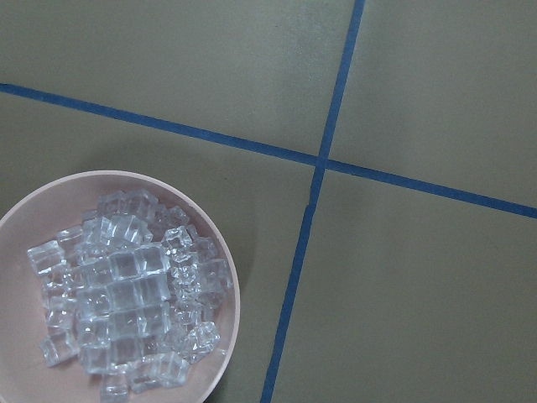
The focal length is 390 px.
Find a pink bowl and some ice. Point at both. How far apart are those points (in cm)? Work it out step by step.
Pink bowl: at (49, 210), depth: about 31.5 cm
Ice: at (59, 346), depth: about 33.4 cm
Offset in the image plane: about 11.8 cm
Depth offset = 33.4 - 31.5 = 1.9 cm
Distance = sqrt(offset in the image plane^2 + depth offset^2) = sqrt(11.8^2 + 1.9^2) = 12.0 cm
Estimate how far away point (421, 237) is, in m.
0.387
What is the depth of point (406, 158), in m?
0.391
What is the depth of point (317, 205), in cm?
38.8
